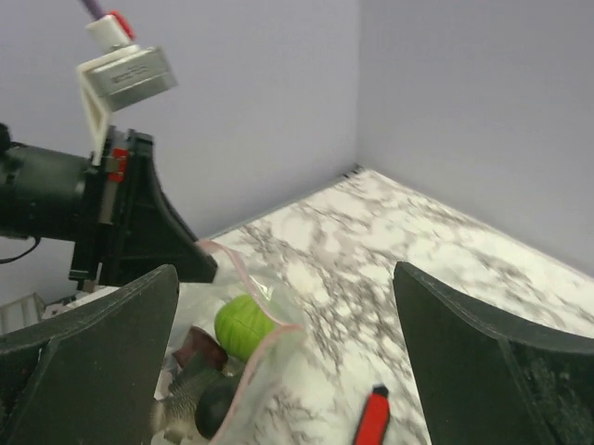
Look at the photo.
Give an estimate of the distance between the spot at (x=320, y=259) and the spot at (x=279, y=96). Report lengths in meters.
Approximately 0.331 m.
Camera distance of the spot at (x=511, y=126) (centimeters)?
Close to 58.8 cm.
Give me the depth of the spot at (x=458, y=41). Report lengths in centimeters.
Depth: 60.1 cm.
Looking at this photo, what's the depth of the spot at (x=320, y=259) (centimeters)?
Depth: 65.0 cm.
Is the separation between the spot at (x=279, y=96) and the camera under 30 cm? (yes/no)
No.
